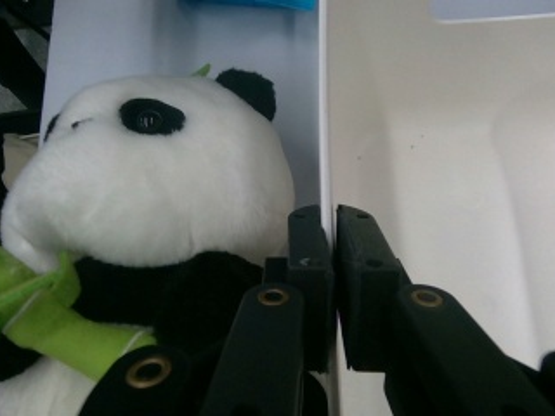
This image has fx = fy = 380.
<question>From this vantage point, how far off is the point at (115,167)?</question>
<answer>138 mm</answer>
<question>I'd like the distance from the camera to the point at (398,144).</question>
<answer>246 mm</answer>
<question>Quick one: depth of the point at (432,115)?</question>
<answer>240 mm</answer>
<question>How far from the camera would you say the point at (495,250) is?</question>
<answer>217 mm</answer>
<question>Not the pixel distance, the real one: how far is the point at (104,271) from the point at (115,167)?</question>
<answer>38 mm</answer>
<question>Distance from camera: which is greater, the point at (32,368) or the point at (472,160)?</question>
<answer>the point at (472,160)</answer>
